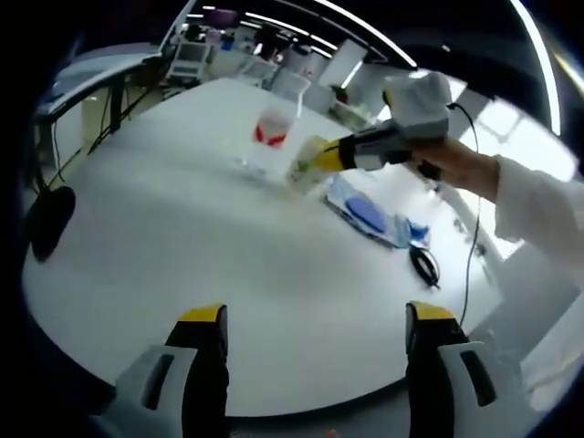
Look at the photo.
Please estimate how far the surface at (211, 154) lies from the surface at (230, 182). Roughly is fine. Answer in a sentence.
It comes to 3 inches.
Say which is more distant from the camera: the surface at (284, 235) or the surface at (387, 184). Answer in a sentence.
I'd go with the surface at (387, 184).
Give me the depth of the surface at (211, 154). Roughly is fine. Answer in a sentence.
I'd estimate 11 inches.
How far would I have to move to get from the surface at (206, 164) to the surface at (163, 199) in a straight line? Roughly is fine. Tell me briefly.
~4 inches
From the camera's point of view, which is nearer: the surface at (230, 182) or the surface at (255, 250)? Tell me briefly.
The surface at (255, 250), it seems.
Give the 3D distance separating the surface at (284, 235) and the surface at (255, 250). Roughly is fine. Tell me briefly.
Roughly 2 inches in a straight line.
